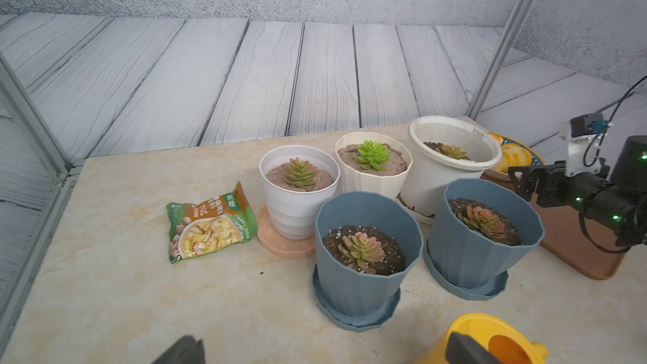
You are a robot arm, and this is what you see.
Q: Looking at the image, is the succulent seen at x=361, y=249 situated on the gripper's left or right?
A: It's right for the succulent seen at x=361, y=249.
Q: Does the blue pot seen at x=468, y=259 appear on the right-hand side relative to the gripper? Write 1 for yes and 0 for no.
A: 1
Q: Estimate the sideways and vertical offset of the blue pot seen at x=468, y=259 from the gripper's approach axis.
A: To center the blue pot seen at x=468, y=259 on the tool axis, the gripper moves 21.5 cm to the right and 15.7 cm down.
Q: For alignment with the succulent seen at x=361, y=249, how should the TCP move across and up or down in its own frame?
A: Go 5.9 cm to the right and 13.2 cm down.
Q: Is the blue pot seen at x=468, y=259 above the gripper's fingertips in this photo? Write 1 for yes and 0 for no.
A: 1.
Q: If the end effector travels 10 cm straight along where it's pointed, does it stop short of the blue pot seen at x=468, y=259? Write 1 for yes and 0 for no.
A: 1
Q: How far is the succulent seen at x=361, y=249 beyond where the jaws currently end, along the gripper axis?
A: Roughly 21.9 cm ahead of the tips.
